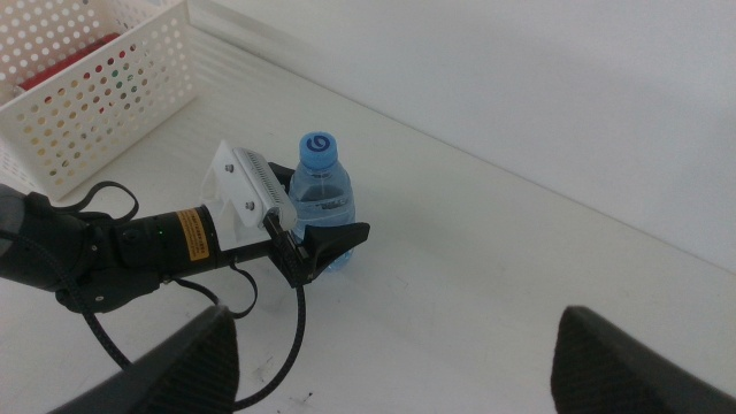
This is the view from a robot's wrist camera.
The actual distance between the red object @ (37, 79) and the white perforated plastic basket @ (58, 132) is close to 17.3 centimeters.
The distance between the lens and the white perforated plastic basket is 54.9 centimeters.
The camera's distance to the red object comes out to 66.6 centimeters.
